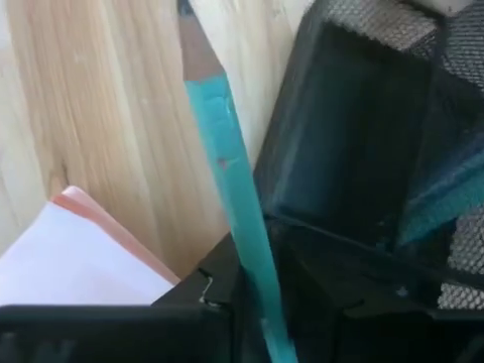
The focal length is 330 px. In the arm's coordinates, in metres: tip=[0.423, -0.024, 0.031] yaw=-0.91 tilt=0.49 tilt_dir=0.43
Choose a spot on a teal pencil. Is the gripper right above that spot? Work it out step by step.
Teal pencil: at (231, 172)
Spot straight below the gripper: (245, 234)
Gap right in the picture ≈ -0.016 m
Gap up in the picture ≈ 0.016 m
Picture right, in the arm's axes = (cos(yaw), sin(yaw)) = (cos(-0.91), sin(-0.91)) = (0.614, -0.790)
Picture up, in the arm's axes = (-sin(yaw), cos(yaw)) = (0.790, 0.614)
Move = gap right × picture right + gap up × picture up = -0.016 × (0.614, -0.790) + 0.016 × (0.790, 0.614) = (0.003, 0.022) m
New position = tip + move = (0.423, -0.024) + (0.003, 0.022) = (0.426, -0.002) m
Length of the move = √(0.003² + 0.022²) = 0.022 m
Lined up (within 0.02 m)? 0.022 ≥ 0.02, so no
